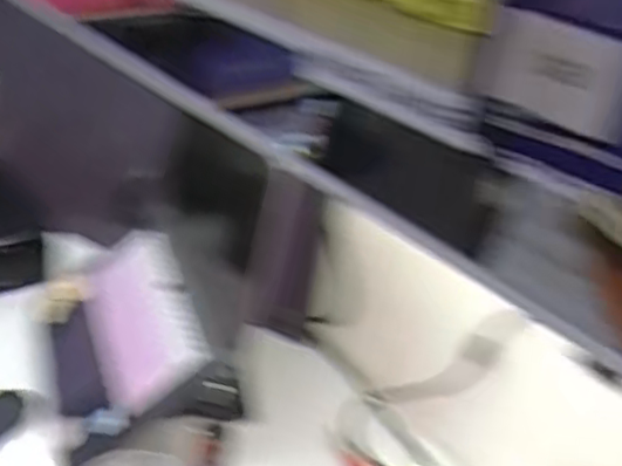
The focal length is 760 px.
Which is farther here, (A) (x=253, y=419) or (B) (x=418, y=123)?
(A) (x=253, y=419)

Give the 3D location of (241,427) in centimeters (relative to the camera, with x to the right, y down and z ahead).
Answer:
(-8.2, 23.0, 89.9)

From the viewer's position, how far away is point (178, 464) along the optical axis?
2.526ft

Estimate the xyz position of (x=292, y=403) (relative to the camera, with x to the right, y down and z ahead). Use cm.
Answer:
(-2.3, 21.3, 95.4)

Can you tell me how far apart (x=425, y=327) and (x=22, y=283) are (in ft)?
1.777

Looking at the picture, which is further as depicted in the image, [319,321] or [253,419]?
[319,321]

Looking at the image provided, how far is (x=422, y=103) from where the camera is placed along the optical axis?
0.423 metres

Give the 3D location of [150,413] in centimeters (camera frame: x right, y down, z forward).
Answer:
(-16.8, 19.0, 79.7)

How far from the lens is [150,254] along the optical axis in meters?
0.942

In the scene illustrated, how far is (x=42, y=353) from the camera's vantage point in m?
0.932

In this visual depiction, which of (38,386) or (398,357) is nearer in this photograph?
(38,386)

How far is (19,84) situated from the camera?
117.5cm

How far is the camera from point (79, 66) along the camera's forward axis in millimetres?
1109

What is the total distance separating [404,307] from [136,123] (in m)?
0.451

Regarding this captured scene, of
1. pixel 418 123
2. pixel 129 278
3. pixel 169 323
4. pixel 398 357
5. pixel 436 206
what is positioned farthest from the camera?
pixel 398 357

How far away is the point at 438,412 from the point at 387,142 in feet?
1.638

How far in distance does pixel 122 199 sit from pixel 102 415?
1.232 ft

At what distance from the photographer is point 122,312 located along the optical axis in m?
0.890

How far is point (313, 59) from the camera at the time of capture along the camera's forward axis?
48.7cm

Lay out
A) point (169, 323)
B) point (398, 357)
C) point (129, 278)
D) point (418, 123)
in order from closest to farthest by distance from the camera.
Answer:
point (418, 123) → point (169, 323) → point (129, 278) → point (398, 357)

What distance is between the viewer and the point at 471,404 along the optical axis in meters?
0.872

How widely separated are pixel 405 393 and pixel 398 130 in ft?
1.797

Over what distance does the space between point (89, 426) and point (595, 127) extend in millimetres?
656
